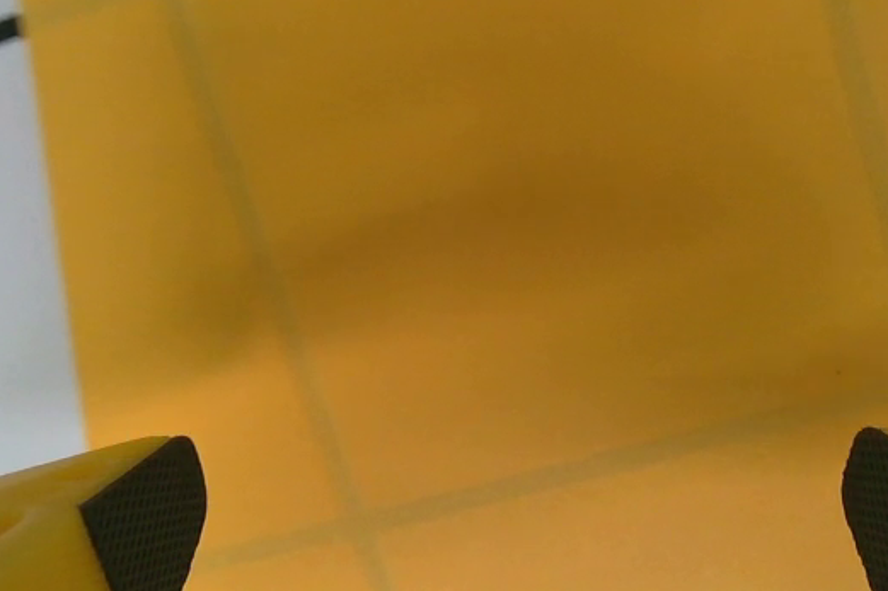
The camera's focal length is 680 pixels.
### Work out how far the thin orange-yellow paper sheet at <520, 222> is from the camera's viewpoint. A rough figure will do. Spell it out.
one hundred ten millimetres

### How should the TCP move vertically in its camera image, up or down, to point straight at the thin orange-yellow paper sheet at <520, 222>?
up

